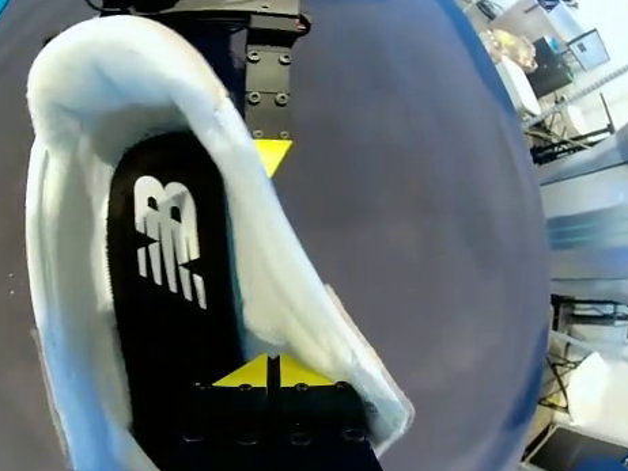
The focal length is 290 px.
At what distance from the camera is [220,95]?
65mm

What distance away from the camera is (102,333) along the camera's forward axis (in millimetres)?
93

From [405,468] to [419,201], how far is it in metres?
0.232

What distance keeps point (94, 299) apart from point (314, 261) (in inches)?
4.82

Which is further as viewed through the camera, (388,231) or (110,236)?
(388,231)

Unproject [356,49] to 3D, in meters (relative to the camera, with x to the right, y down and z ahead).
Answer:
(0.042, -0.159, 0.209)

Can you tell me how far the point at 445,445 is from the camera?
0.661 feet

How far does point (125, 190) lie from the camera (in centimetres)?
10.4

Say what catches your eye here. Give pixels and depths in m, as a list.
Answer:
- black insole (170, 266): 0.107 m

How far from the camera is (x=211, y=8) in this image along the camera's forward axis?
0.086 m

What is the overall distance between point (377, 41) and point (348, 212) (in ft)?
0.570

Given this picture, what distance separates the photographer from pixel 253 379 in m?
0.089

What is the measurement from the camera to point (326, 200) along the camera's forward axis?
0.180m

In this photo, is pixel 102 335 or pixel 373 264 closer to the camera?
pixel 102 335

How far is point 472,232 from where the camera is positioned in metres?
0.226

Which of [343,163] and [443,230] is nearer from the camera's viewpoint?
[343,163]

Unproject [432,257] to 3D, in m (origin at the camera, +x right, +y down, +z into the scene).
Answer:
(0.091, 0.016, 0.206)

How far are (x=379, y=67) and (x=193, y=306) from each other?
231mm
